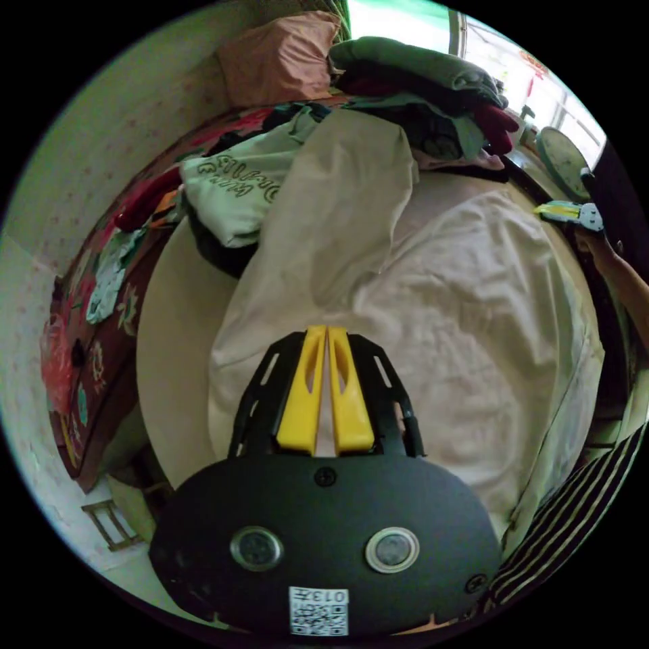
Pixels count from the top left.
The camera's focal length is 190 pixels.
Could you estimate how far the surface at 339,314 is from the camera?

Around 0.220 m.

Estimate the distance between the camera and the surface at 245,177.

The surface at 245,177 sits about 0.196 m away.

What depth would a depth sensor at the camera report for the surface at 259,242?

0.182 m, roughly.

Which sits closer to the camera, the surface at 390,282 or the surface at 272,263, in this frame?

The nearer one is the surface at 272,263.

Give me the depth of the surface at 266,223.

Maybe 0.174 m.

